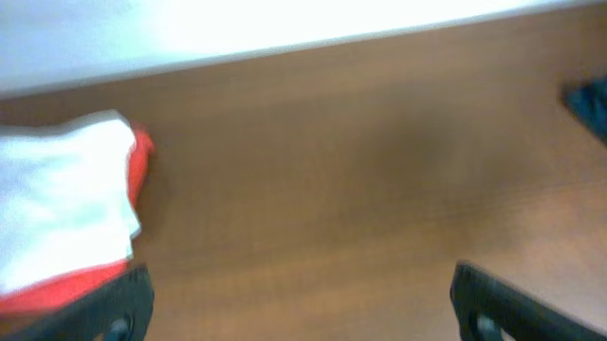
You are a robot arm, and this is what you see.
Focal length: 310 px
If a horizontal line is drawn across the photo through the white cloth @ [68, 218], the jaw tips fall below it.
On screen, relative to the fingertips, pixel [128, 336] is lower.
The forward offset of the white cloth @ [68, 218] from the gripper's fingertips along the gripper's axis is 22 centimetres.
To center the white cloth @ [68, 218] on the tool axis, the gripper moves 27 centimetres to the left and 13 centimetres down.
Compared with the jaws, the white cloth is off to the left.
